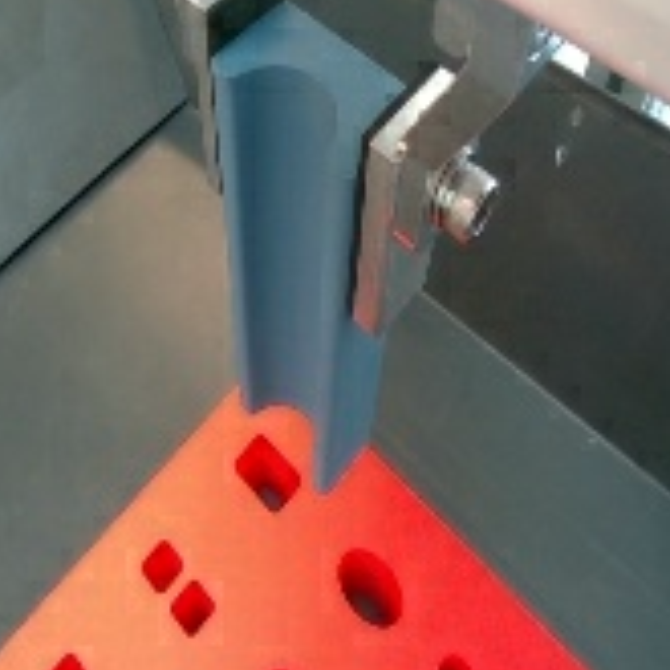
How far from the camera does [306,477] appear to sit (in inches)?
14.15

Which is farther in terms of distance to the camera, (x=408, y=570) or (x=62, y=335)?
(x=62, y=335)

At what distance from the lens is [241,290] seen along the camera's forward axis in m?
0.168

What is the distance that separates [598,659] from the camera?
370 mm

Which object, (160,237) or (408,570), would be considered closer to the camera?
(408,570)

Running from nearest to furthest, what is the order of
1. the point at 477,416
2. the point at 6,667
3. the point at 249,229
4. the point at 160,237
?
the point at 249,229, the point at 6,667, the point at 477,416, the point at 160,237

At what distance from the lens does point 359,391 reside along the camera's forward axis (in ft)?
0.564

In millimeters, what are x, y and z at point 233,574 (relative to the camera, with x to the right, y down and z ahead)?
(-54, 96, 332)

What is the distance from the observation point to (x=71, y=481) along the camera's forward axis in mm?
405

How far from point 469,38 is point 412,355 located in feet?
1.174

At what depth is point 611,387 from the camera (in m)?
0.409

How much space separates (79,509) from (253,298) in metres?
0.283

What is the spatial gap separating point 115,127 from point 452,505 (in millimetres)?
366

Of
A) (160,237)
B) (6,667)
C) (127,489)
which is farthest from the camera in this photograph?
(160,237)

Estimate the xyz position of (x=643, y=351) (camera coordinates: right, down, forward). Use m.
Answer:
(0.177, 0.007, 0.381)

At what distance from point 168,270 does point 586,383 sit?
30.6 cm

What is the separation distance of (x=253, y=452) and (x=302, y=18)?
0.261 metres

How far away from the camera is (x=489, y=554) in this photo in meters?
0.396

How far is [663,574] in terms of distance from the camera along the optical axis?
0.395 metres

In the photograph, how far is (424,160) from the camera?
4.45 inches

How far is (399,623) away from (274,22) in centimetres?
25.0

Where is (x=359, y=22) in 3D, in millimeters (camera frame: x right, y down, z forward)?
(15, -147, 402)
